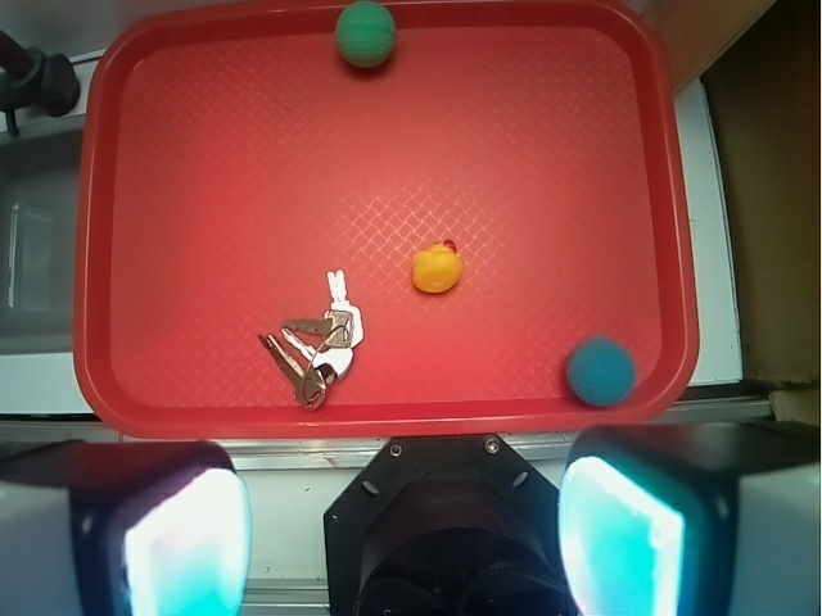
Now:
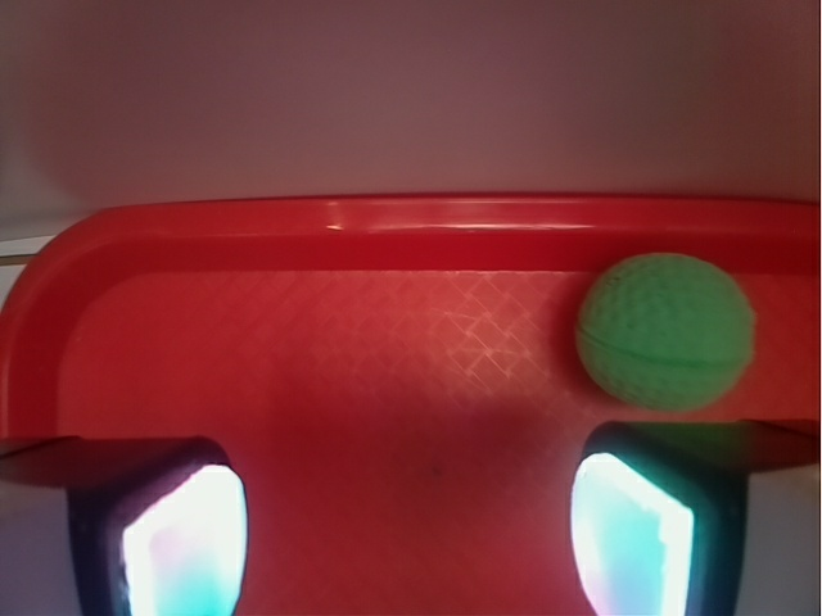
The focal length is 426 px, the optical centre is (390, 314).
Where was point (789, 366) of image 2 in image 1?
[441, 69]
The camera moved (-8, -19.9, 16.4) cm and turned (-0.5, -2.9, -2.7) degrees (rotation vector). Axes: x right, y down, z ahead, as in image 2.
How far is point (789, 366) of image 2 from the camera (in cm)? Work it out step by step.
In image 1: (441, 69)
Lens distortion: too large to triangulate
Depth by eye ~ 13.7 cm
